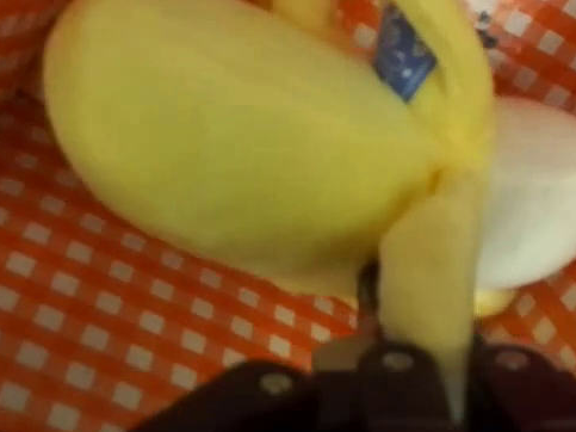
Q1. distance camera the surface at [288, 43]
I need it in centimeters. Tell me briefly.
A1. The surface at [288, 43] appears at a camera distance of 15.7 cm.

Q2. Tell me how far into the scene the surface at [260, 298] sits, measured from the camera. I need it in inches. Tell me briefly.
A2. The surface at [260, 298] lies at roughly 8.7 in from the camera.

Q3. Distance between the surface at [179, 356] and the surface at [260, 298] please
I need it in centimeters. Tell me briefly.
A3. As the crow flies, the surface at [179, 356] to the surface at [260, 298] is 3.3 cm.

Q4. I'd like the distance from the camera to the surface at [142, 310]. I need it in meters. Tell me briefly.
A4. Along the camera's viewing axis, the surface at [142, 310] is 0.199 m out.

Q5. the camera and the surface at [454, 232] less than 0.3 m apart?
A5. yes

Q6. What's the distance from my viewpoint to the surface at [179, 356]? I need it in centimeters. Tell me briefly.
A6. Along the camera's viewing axis, the surface at [179, 356] is 19.5 cm out.

